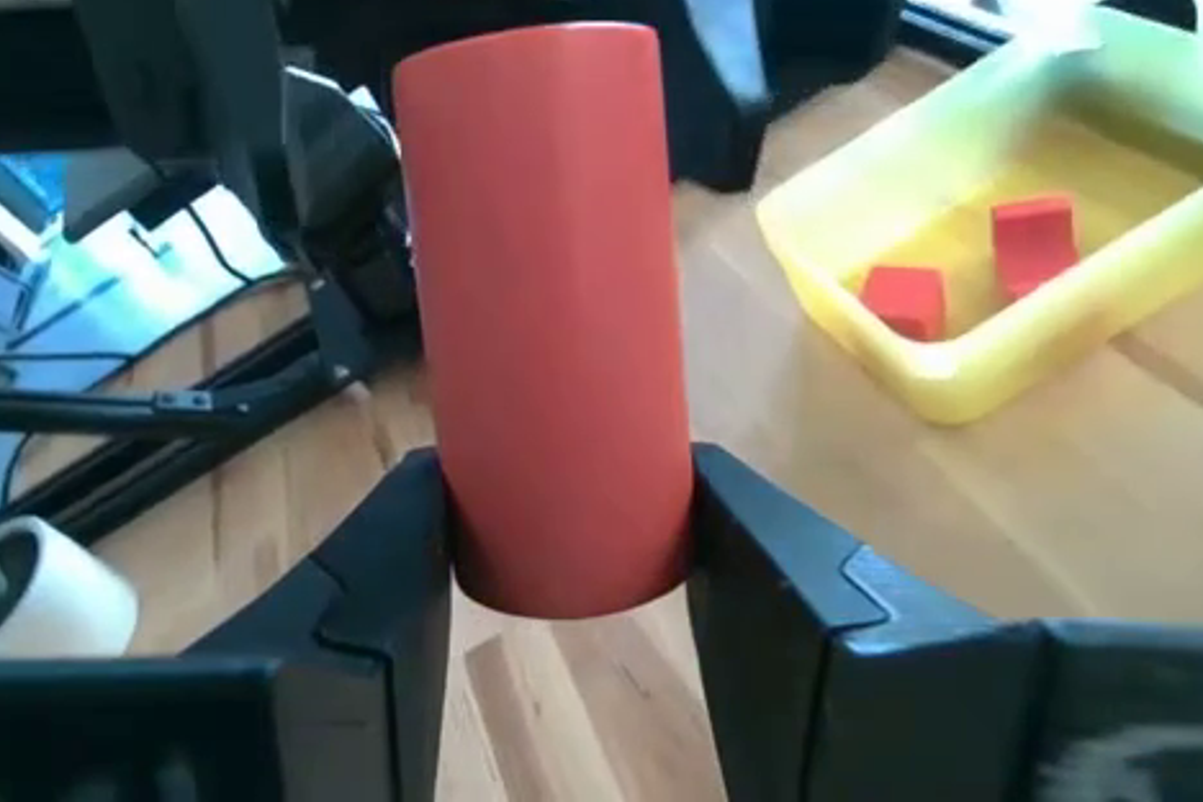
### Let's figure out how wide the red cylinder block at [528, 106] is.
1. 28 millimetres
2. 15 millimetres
1. 28 millimetres

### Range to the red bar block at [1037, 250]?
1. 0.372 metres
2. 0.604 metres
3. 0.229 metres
1. 0.372 metres

